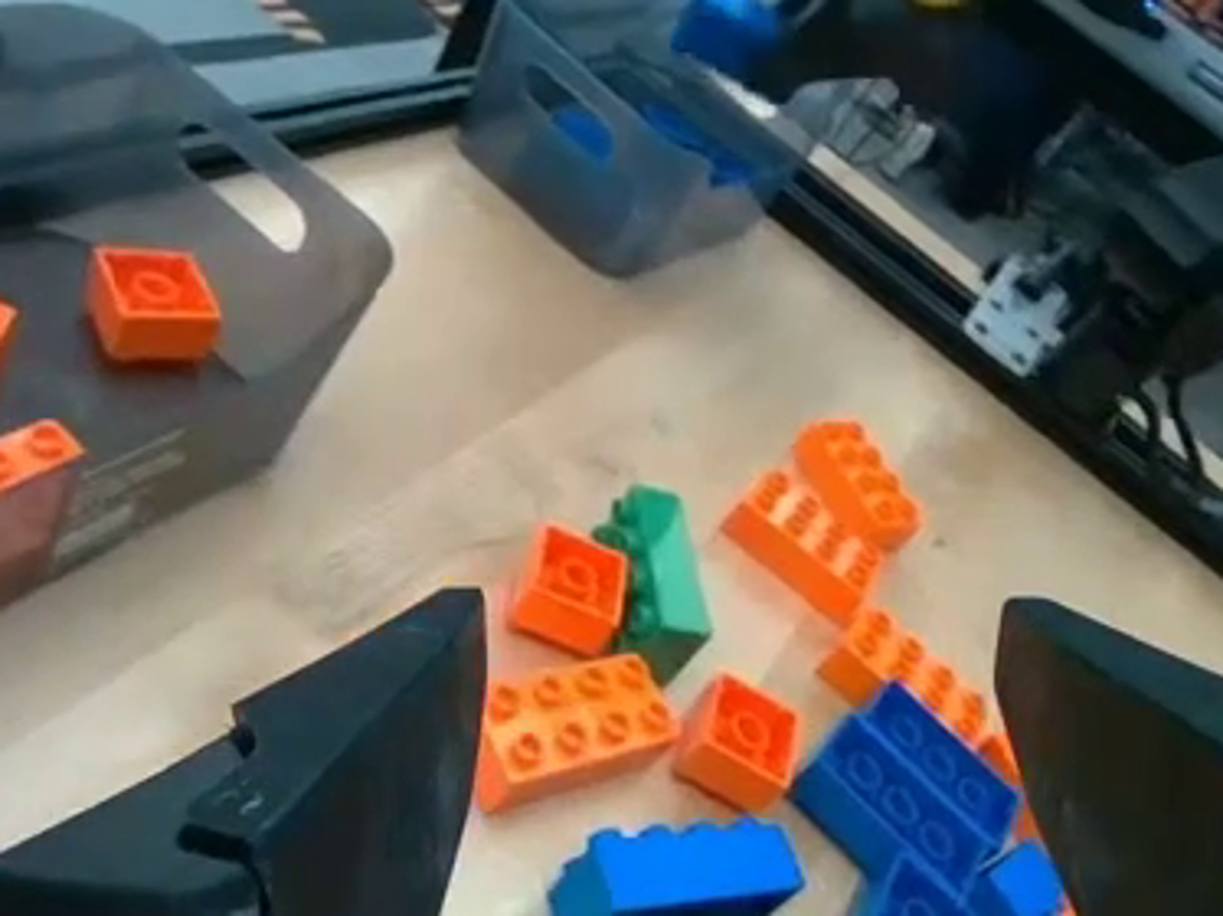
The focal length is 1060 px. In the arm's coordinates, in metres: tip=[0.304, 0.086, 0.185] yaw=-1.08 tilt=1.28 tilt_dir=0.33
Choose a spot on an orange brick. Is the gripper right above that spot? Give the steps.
Orange brick: at (577, 718)
Going straight down, the gripper lands: below the picture
Offset right in the picture ≈ 0.055 m
Offset up in the picture ≈ 0.129 m
Picture right, in the arm's axes = (cos(yaw), sin(yaw)) = (cos(-1.08), sin(-1.08)) = (0.471, -0.882)
Picture up, in the arm's axes = (-sin(yaw), cos(yaw)) = (0.882, 0.471)
Move = offset right · picture right + offset up · picture up = 0.055 · (0.471, -0.882) + 0.129 · (0.882, 0.471) = (0.140, 0.012) m
Goal = tip + move = (0.304, 0.086) + (0.140, 0.012) = (0.444, 0.098) m
Length of the move = √(0.140² + 0.012²) = 0.141 m
Lined up (within 0.02 m)? 0.141 ≥ 0.02, so no
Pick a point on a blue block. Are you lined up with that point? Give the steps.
Blue block: at (714, 868)
Going straight down, the gripper lands: below the picture
Offset right in the picture ≈ 0.094 m
Offset up in the picture ≈ 0.085 m
Picture right, in the arm's axes = (cos(yaw), sin(yaw)) = (cos(-1.08), sin(-1.08)) = (0.471, -0.882)
Picture up, in the arm's axes = (-sin(yaw), cos(yaw)) = (0.882, 0.471)
Move = offset right · picture right + offset up · picture up = 0.094 · (0.471, -0.882) + 0.085 · (0.882, 0.471) = (0.119, -0.043) m
Goal = tip + move = (0.304, 0.086) + (0.119, -0.043) = (0.423, 0.043) m
Length of the move = √(0.119² + (-0.043)²) = 0.127 m
Lined up (within 0.02 m)? 0.127 ≥ 0.02, so no
